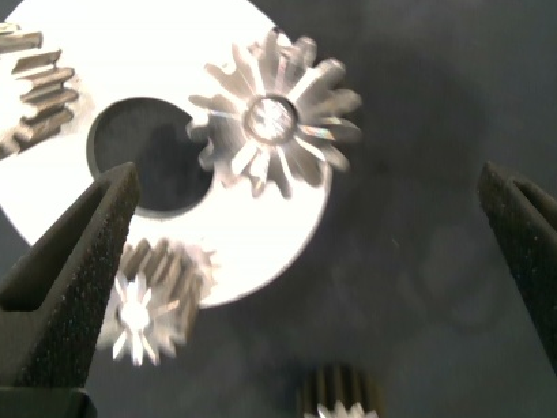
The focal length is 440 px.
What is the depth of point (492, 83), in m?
0.16
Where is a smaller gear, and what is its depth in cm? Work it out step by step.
Pixel: (160, 283)
Edge pixels: (138, 365), (173, 244)
Apparent size = sqrt((173 - 138)**2 + (365 - 244)**2) = 126 px
Actual size ~ 5.0 cm
Depth = focal length * actual size / apparent size = 440 * 5.0 / 126 = 17.5 cm
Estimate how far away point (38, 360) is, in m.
0.07
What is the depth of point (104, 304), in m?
0.10
